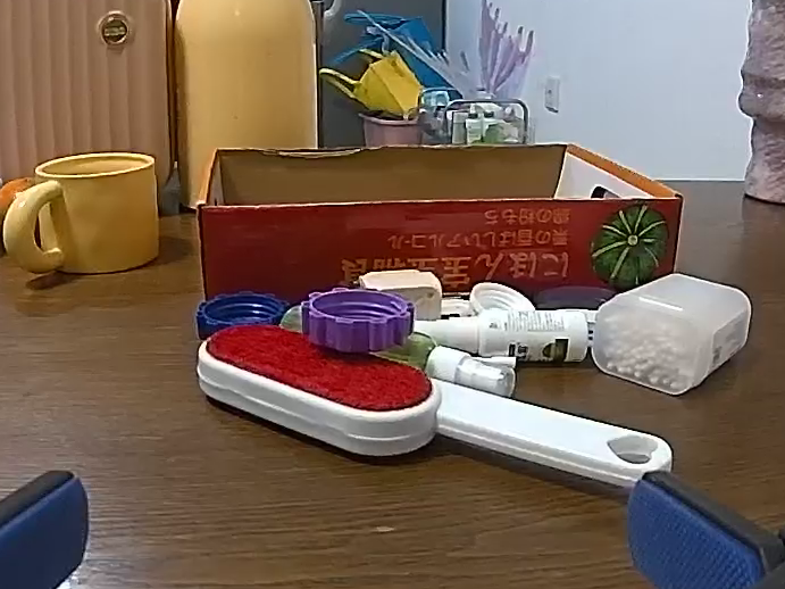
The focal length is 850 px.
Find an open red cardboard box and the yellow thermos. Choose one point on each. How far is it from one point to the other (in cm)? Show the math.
Open red cardboard box: pixel (436, 226), depth ~ 54.0 cm
Yellow thermos: pixel (249, 44), depth ~ 76.1 cm
Offset across the image ~ 23.5 cm
Depth offset = 76.1 - 54.0 = 22.1 cm
Total distance = sqrt(offset across the image**2 + depth offset**2) = sqrt(23.5**2 + 22.1**2) = 32.3 cm
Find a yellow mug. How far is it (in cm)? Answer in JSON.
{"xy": [86, 212], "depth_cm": 60.7}
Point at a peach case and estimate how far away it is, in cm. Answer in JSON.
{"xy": [13, 79], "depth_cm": 72.3}
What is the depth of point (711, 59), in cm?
141.8
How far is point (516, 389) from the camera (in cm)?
43.9
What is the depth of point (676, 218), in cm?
56.3
